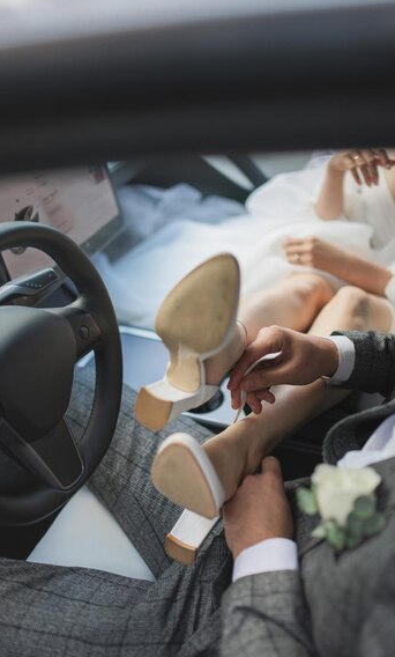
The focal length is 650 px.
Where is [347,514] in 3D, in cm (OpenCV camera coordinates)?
(12, 15, 53)

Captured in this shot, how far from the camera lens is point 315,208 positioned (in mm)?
1530

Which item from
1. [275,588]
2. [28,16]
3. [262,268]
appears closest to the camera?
[28,16]

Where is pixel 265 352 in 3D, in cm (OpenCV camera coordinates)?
(8, 3, 77)

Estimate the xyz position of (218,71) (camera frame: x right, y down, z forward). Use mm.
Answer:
(7, -80, 202)

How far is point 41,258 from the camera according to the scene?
50.4 inches

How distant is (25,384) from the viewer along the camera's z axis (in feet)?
2.39

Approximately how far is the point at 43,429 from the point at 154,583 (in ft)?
0.78

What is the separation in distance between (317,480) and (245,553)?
0.61ft

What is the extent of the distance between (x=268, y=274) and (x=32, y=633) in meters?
0.81

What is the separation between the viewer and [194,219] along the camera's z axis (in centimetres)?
189

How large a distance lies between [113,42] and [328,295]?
1.05m

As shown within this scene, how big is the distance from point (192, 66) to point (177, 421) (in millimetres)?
810

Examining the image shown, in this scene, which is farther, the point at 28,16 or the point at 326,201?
the point at 326,201

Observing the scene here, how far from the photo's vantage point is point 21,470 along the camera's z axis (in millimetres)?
943

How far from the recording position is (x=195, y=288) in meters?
0.59

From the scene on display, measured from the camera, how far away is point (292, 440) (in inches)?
37.2

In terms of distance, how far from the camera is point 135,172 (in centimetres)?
187

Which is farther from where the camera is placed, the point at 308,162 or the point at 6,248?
the point at 308,162

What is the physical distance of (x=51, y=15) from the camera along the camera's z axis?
21 centimetres

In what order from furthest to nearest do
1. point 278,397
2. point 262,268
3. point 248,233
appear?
point 248,233, point 262,268, point 278,397

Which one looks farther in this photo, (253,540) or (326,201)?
(326,201)

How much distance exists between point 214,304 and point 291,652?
1.02 feet
